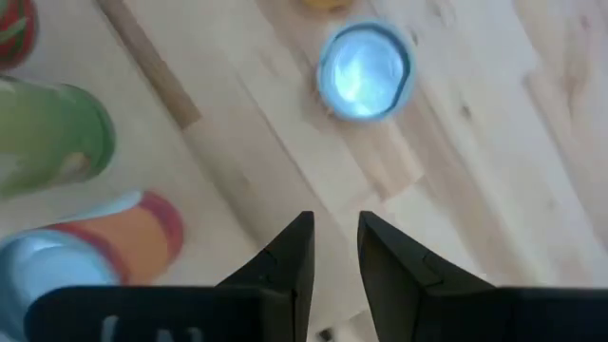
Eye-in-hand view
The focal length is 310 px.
nearest to the jaws — the green-labelled can at (55, 123) or the shelved can at (112, 246)?
shelved can
Which way must you shift to be aligned with the orange can at (131, 228): left or right?
left
how far ahead along the gripper direction is the orange can at (131, 228)
I need it in m.
0.053
